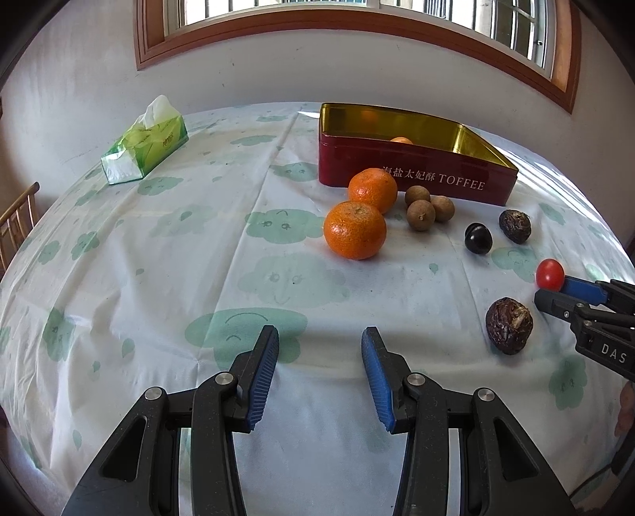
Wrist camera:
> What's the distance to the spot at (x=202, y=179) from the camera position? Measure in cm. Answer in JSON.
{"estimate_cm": 24.2}
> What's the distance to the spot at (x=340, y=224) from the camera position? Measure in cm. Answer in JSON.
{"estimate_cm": 14.9}
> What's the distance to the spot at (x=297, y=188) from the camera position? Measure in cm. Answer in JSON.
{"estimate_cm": 22.5}
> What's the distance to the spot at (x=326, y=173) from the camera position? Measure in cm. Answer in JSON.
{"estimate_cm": 21.9}
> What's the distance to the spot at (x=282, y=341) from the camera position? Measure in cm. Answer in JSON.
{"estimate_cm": 12.7}
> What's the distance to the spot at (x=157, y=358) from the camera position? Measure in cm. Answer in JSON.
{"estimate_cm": 11.3}
